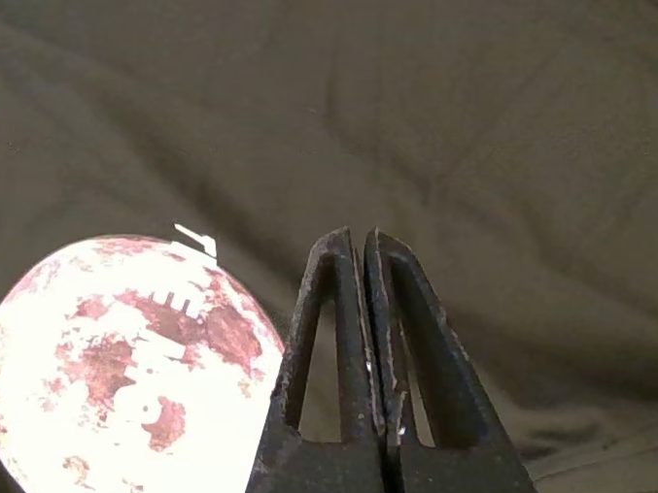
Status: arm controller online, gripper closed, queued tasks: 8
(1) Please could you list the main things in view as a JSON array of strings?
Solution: ["black gripper fingers", "dark brownish fabric", "round white and reddish object with white markings"]
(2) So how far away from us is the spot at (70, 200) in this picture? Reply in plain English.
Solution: The camera sees the spot at (70, 200) at a depth of 25.4 centimetres.
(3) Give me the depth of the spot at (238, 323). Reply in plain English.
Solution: Along the camera's viewing axis, the spot at (238, 323) is 25.4 centimetres out.
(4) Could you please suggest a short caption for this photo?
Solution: Gripper above dark, wrinkled fabric
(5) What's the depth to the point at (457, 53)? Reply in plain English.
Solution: In camera coordinates, the point at (457, 53) has a depth of 24.1 centimetres.
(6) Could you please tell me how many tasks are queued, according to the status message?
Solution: 8 tasks
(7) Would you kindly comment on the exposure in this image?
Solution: The round object at the lower left is overexposed, while the rest of the scene is rather dim.
